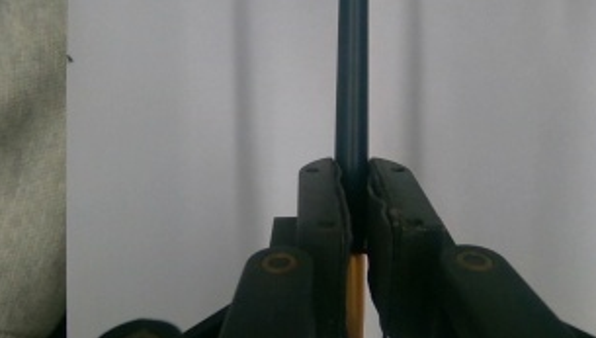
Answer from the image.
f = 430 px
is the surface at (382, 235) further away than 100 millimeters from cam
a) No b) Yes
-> a) No
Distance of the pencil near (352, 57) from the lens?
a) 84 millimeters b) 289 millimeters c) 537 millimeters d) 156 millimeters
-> a) 84 millimeters
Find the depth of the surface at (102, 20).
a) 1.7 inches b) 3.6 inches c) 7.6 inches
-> c) 7.6 inches
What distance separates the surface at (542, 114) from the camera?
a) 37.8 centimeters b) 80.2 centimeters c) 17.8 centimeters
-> c) 17.8 centimeters
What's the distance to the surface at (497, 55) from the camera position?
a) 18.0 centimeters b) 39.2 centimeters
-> a) 18.0 centimeters
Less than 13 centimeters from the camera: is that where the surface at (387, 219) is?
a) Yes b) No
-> a) Yes
